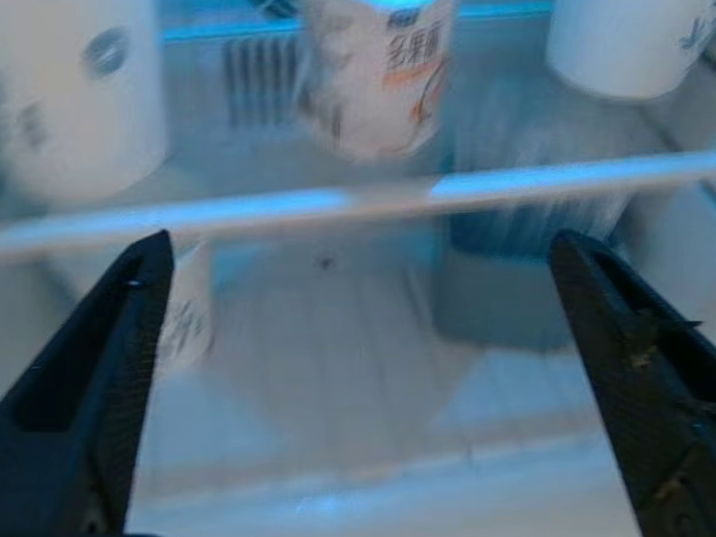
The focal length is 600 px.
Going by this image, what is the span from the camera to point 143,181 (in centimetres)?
19.0

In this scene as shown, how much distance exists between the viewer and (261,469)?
0.282 metres

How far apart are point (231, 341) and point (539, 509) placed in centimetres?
17.5

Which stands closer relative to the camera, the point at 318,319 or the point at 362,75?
the point at 362,75

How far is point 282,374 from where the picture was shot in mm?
317

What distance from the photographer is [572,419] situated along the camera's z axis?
0.309 metres

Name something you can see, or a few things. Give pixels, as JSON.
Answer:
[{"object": "wire shelf", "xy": [368, 199]}]

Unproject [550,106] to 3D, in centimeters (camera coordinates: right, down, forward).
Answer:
(7.3, -6.2, 23.7)

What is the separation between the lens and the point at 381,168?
0.711ft

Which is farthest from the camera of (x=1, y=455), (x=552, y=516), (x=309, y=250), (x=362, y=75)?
(x=309, y=250)

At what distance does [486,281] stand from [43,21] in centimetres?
21.4

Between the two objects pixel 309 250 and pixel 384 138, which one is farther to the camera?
pixel 309 250

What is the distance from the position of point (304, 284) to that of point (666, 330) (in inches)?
10.73

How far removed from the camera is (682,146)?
24.6cm

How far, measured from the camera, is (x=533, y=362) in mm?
328

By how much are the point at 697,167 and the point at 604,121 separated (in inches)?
1.52

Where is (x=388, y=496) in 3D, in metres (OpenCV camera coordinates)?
(0.013, 0.105, 0.278)

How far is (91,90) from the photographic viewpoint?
0.159 metres
